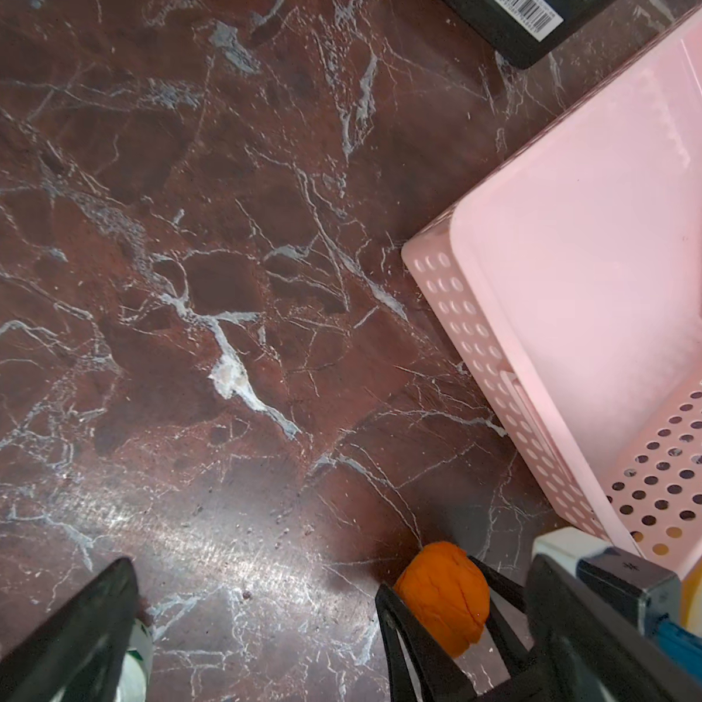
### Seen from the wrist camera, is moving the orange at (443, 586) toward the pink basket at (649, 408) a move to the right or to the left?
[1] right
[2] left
[1] right

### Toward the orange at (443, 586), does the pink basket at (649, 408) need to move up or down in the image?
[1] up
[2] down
[2] down

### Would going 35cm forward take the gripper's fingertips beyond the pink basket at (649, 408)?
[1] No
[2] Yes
[2] Yes

